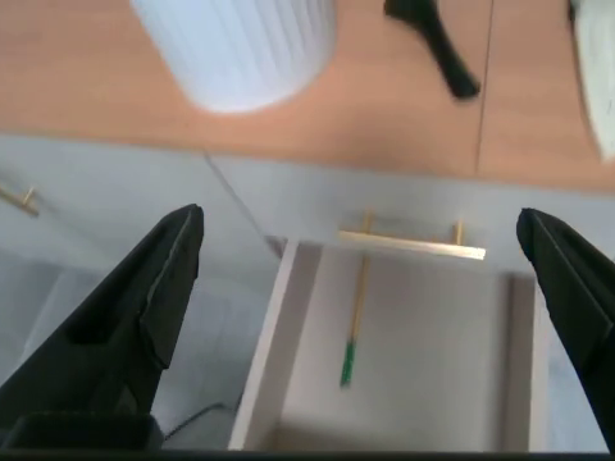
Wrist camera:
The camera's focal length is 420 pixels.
distance from camera to the thin stick @ (356, 320) in millimeters? Format: JSON
Answer: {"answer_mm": 661}
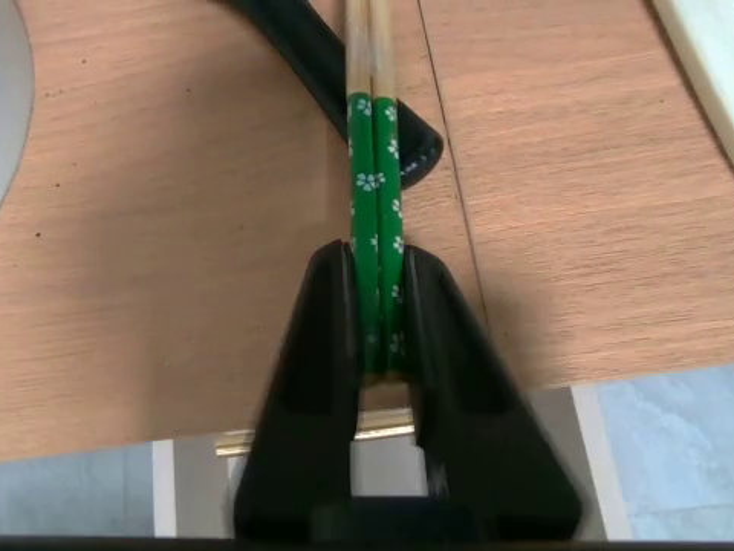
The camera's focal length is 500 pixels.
distance from camera to point (502, 299) in millimeters? Format: JSON
Answer: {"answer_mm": 155}
